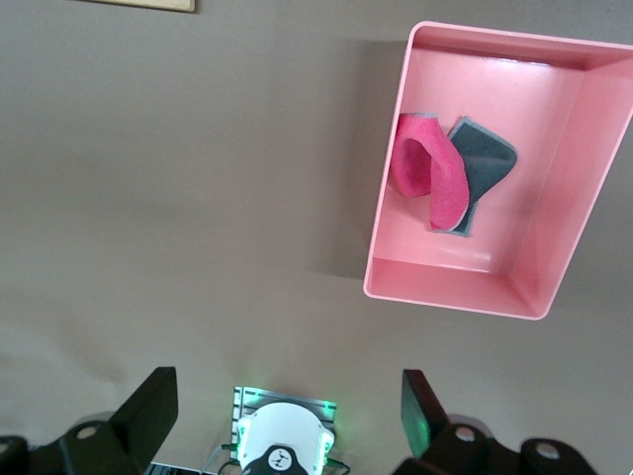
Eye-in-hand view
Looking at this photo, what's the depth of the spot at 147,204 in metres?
0.587 meters.
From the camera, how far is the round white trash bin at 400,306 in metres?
This photo doesn't show any round white trash bin.
